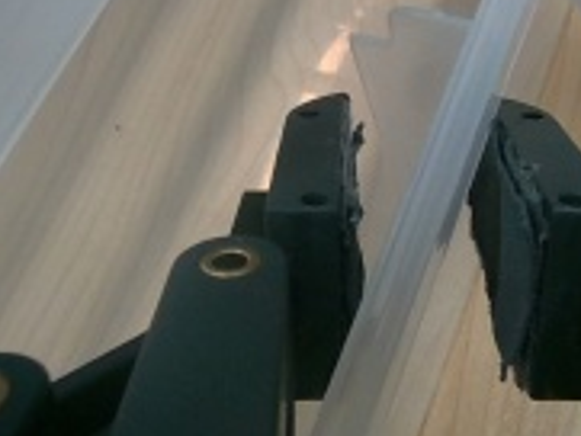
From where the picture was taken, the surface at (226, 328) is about 6.9 cm away.
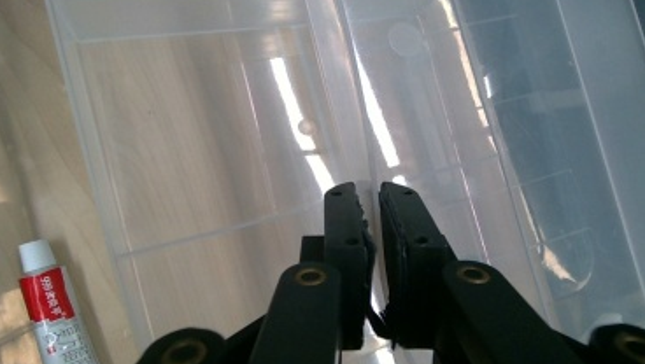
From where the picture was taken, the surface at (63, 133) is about 24.6 cm away.
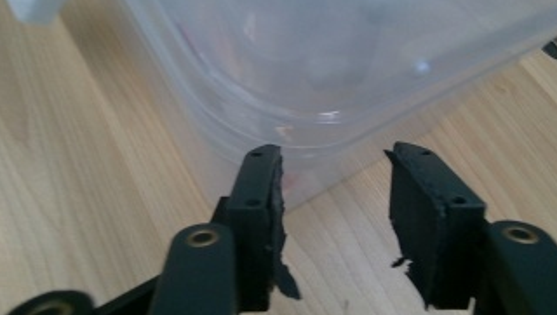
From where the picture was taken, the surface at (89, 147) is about 20.6 cm away.
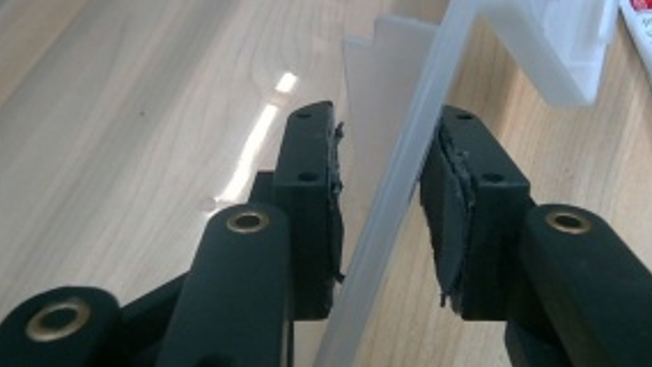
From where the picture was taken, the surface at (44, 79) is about 21.5 cm away.
